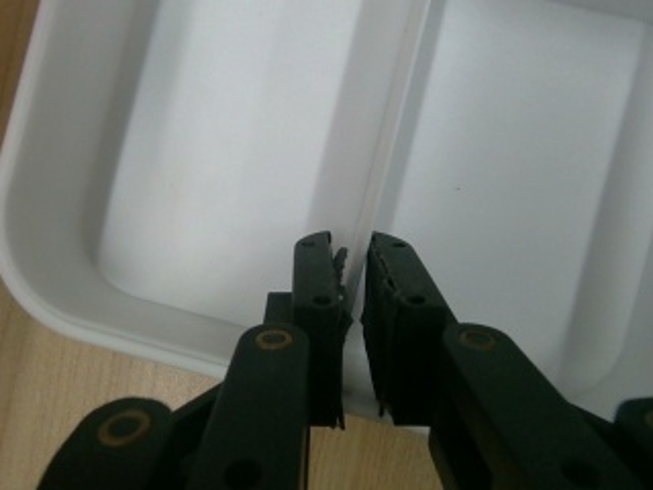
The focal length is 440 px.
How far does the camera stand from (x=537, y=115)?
12.2cm

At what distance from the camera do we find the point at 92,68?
4.14 inches

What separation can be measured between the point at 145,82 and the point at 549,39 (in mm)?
110

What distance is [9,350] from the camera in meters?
0.118

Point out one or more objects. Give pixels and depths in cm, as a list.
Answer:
- tray (13,254): 9.0 cm

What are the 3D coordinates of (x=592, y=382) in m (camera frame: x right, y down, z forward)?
(0.065, 0.034, 0.112)

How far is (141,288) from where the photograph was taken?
0.118m

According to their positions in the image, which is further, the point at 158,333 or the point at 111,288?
the point at 111,288

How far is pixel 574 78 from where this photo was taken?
12.2 centimetres

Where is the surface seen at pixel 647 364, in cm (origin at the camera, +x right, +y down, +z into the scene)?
(7.5, 2.8, 10.7)

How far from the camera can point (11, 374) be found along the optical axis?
0.387ft

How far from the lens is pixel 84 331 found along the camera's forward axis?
0.293 ft

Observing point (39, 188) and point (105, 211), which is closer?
point (39, 188)

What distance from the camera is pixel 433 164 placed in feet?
0.396

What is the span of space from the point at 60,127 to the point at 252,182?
0.155 ft

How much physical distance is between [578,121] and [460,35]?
0.039 meters

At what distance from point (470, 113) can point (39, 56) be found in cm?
10.4
